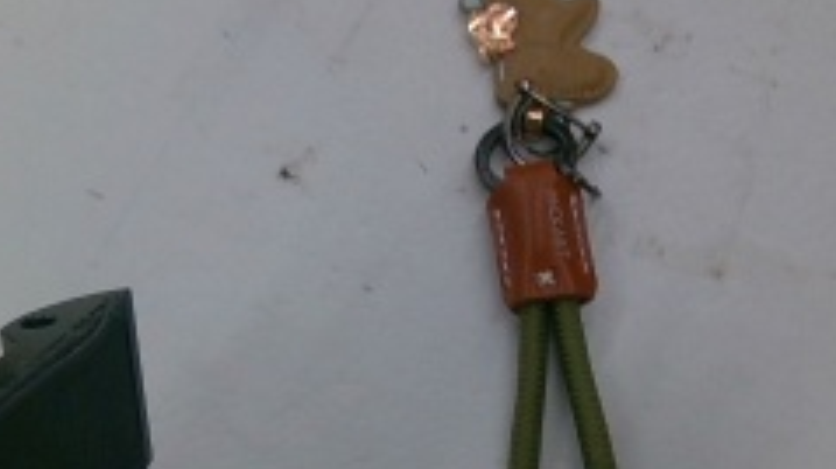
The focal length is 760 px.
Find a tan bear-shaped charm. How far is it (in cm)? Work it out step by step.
Position in the image: (529, 26)
Endpoints: (480, 51), (594, 18)
Apparent size = sqrt((594 - 480)^2 + (51 - 18)^2) = 119 px
Real size: about 3.7 cm
Depth = focal length * real size / apparent size = 760 * 3.7 / 119 = 23.6 cm
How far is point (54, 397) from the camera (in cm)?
7.2
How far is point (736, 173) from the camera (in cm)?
20.4
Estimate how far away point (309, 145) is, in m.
0.223
